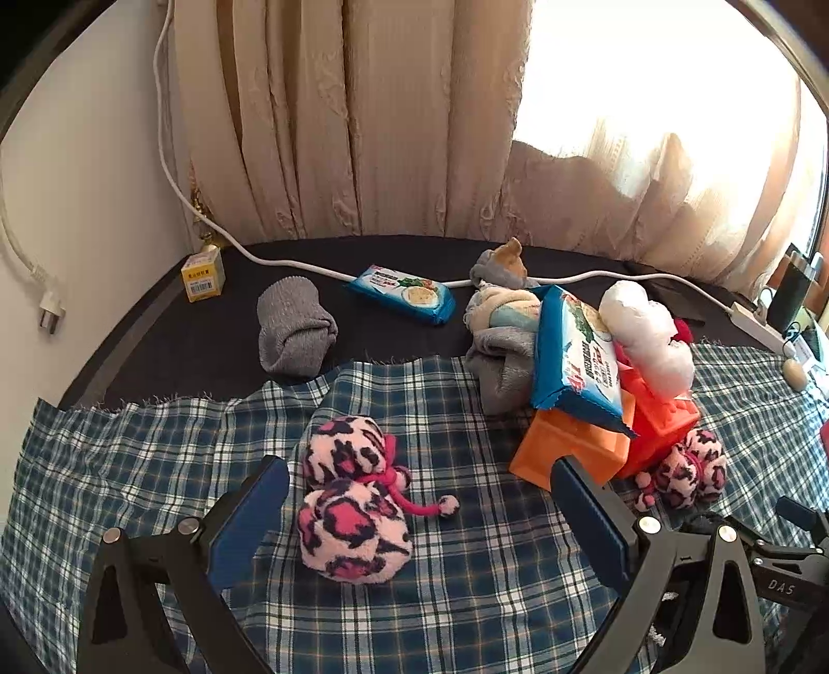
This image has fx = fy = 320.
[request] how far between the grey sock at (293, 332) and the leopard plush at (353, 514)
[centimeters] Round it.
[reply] Straight line: 13 centimeters.
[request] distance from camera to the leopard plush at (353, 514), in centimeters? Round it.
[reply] 12 centimeters.
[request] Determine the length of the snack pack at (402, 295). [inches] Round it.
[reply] close to 4 inches
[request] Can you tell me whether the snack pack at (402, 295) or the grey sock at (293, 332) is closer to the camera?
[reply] Should be the grey sock.
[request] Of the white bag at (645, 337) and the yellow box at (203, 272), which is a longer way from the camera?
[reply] I'd go with the yellow box.
